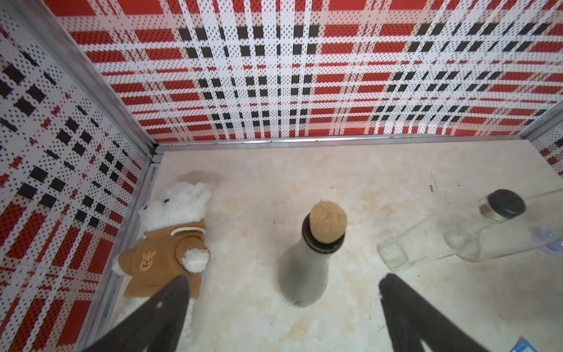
(1) Would lining up on the black cap at 507,203 mean heading right? Write 1 for yes and 0 for no.
Solution: 1
(2) Would lining up on the plush toy at 171,253 mean heading right? Write 1 for yes and 0 for no.
Solution: 0
(3) Would lining up on the bottle at 315,242 mean heading right? Write 1 for yes and 0 for no.
Solution: 1
(4) how far do the fingers have to go forward to get to the black cap at 507,203
(in cm)
Solution: 11.0 cm
(5) how much further forward from the gripper tips to the plush toy at 171,253
(in cm)
Solution: 18.2 cm
